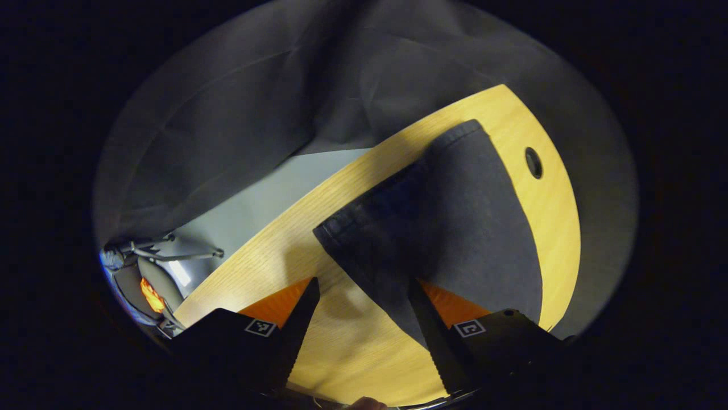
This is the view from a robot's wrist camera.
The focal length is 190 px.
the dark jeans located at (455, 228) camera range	6.1 inches.
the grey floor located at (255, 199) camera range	28.3 inches.
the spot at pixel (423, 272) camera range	6.0 inches.
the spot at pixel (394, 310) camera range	5.9 inches.
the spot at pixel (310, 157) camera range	27.2 inches.
